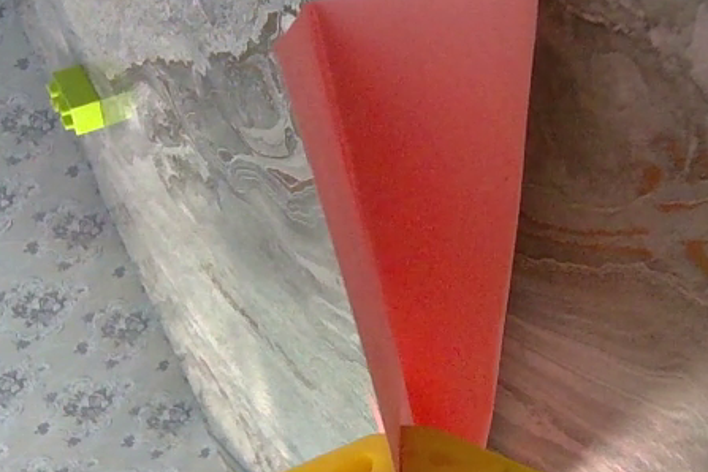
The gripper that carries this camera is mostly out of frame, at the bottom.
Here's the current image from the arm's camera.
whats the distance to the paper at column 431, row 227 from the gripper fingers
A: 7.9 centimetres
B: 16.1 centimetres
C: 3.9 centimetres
C: 3.9 centimetres
